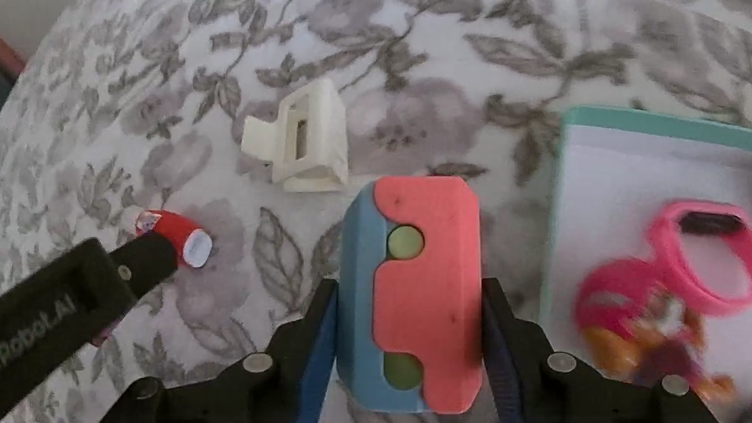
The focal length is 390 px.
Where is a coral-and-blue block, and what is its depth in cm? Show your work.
Position in the image: (413, 292)
Opposite edges: (339, 295), (481, 295)
Apparent span = 481 − 339 = 142 px
True span ≈ 3.9 cm
Depth = focal length × true span / apparent span = 390 × 3.9 / 142 = 10.7 cm
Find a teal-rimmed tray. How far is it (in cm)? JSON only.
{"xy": [716, 129], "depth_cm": 13.7}
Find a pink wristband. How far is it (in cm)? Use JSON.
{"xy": [710, 257], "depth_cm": 13.8}
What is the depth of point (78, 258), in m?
0.062
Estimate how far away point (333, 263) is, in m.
0.182
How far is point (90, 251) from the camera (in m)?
0.065
